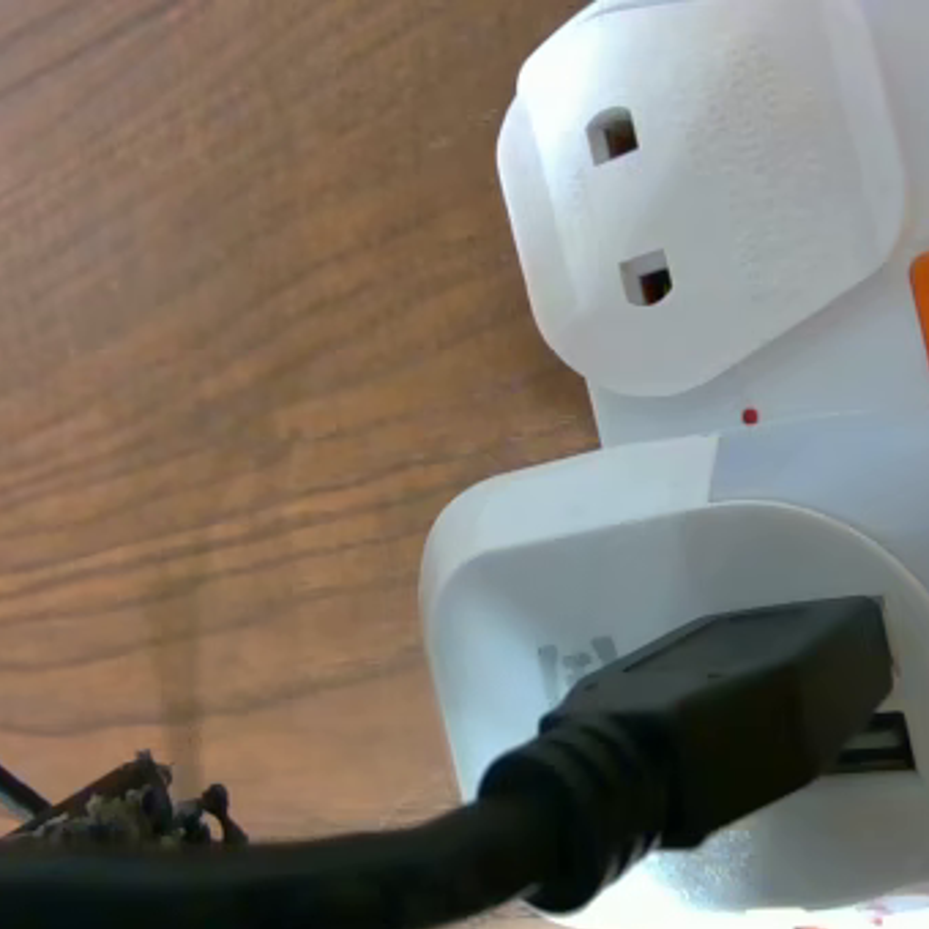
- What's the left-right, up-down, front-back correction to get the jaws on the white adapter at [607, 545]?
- Right 0.2 centimeters, up 3.1 centimeters, forward 0.2 centimeters.
